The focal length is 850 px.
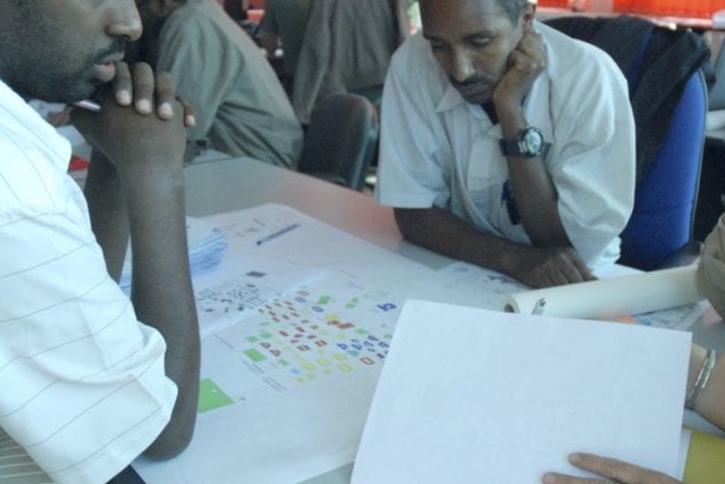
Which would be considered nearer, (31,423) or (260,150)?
(31,423)

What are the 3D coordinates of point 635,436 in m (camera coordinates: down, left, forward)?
(0.20, -0.28, 0.85)

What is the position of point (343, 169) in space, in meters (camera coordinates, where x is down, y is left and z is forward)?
(-0.22, 0.06, 2.59)

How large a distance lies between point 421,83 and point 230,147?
4.10 feet

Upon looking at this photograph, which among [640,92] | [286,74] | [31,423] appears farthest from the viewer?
[286,74]

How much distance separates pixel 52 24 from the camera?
915mm

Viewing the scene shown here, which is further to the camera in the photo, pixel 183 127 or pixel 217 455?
pixel 183 127

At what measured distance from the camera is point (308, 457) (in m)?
0.94

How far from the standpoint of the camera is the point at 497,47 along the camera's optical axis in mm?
1587

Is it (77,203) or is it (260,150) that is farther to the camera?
(260,150)

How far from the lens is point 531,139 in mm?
1609

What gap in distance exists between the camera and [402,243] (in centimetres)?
165

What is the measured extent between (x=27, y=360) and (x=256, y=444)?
0.27 metres

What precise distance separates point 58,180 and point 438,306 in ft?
1.40

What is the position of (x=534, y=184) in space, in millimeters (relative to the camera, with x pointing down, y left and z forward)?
(-109, -329, 1597)

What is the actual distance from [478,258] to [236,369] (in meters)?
0.55

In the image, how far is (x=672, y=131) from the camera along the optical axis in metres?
1.81

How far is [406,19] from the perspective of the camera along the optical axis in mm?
4610

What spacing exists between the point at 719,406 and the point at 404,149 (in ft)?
3.18

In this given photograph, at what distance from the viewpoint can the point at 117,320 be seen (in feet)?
2.81

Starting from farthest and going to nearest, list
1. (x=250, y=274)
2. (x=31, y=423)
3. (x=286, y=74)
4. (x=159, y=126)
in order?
(x=286, y=74)
(x=250, y=274)
(x=159, y=126)
(x=31, y=423)

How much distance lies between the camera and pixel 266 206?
1.88 meters

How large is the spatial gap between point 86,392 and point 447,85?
111cm
